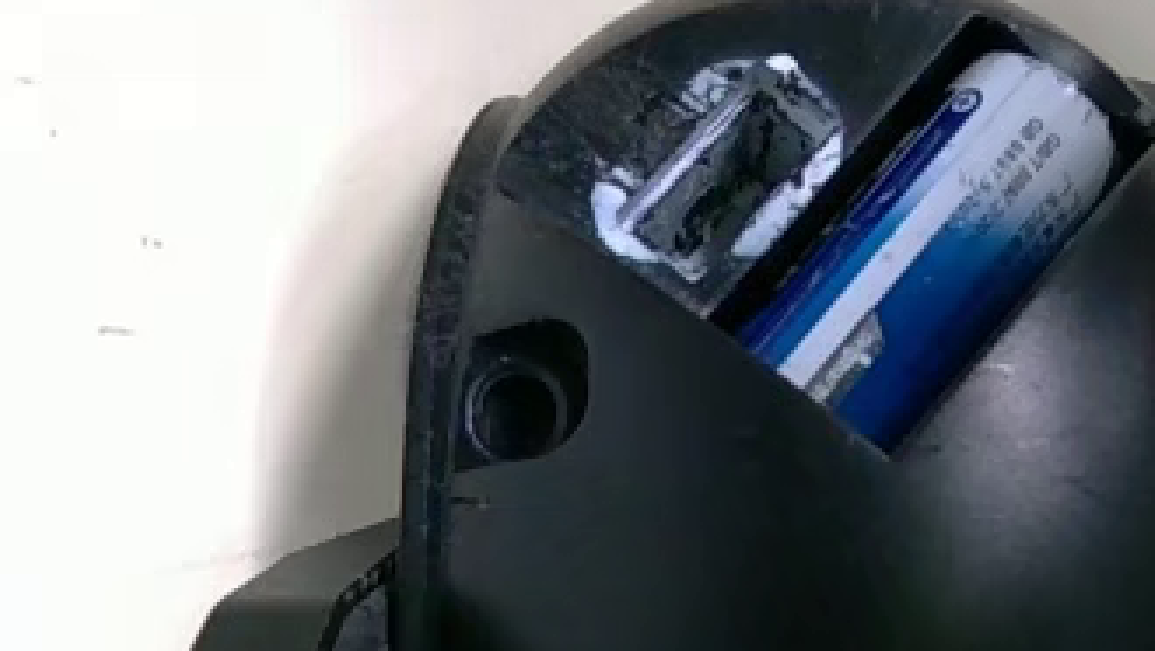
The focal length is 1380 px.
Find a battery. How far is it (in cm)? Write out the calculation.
Pixel: (950, 232)
Edge pixels: (873, 182), (1014, 302)
Size in the image = sqrt((1014 - 873)**2 + (302 - 182)**2) = 185 px
Real size ~ 1.1 cm
Depth = focal length * real size / size in the image = 1380 * 1.1 / 185 = 8.2 cm
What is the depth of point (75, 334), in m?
0.106
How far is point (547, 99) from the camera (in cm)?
8.9
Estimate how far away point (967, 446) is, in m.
0.081
